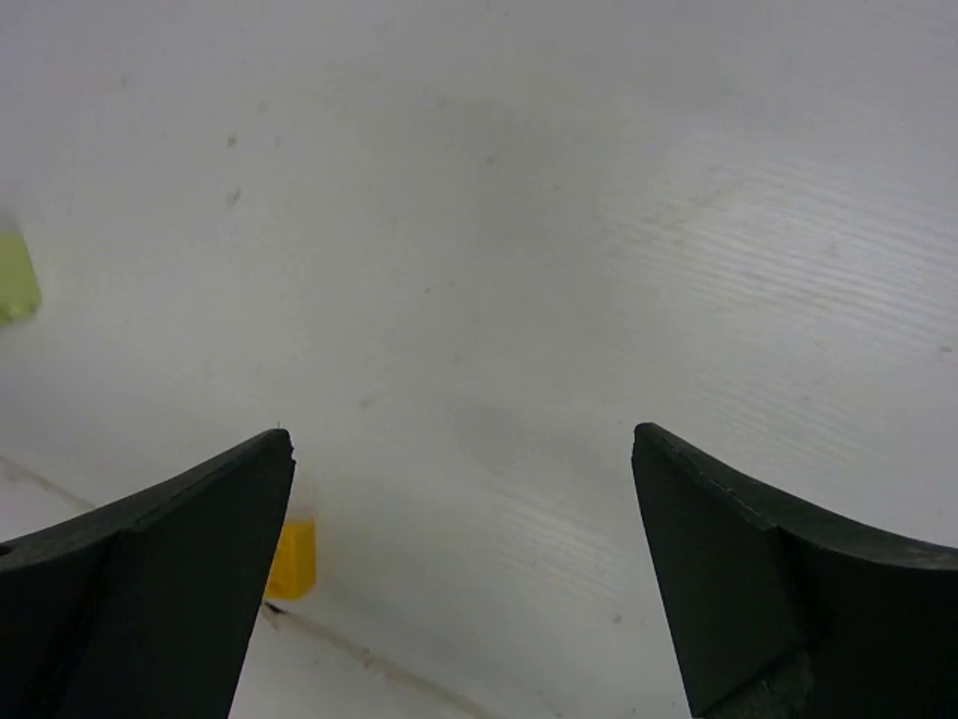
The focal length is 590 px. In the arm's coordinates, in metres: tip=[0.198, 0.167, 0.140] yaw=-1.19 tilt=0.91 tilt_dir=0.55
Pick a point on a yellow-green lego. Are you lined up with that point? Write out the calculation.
Yellow-green lego: pixel (18, 280)
Going straight down, the gripper lands at: (529, 410)
Error right in the image ≈ -0.266 m
Error up in the image ≈ 0.069 m
Image right, in the arm's axes = (cos(yaw), sin(yaw)) = (cos(-1.19), sin(-1.19)) = (0.372, -0.928)
Image up, in the arm's axes = (-sin(yaw), cos(yaw)) = (0.928, 0.372)
Move = error right × image right + error up × image up = -0.266 × (0.372, -0.928) + 0.069 × (0.928, 0.372) = (-0.035, 0.273) m
Goal = tip + move = (0.198, 0.167) + (-0.035, 0.273) = (0.163, 0.440) m
Distance to move = √((-0.035)² + 0.273²) = 0.275 m
Lined up (within 0.02 m)? 0.275 ≥ 0.02, so no
